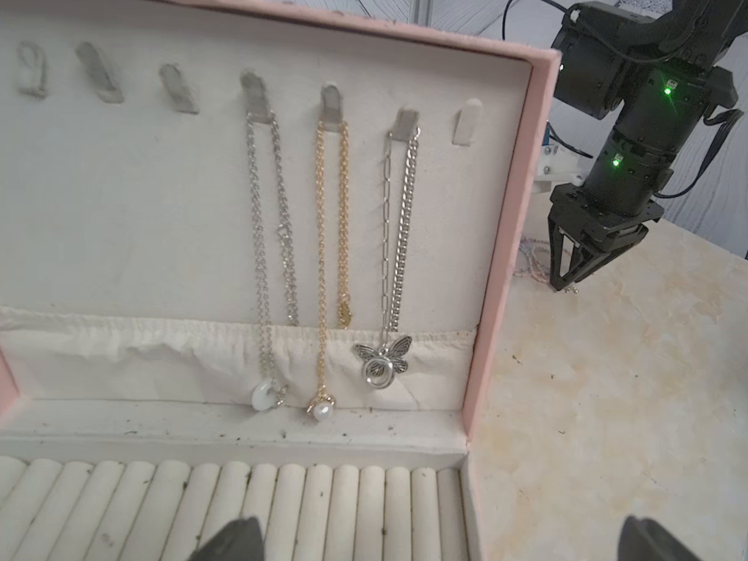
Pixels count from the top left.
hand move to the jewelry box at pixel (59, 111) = 0.125m to the left, then 0.078m up, then 0.088m forward.
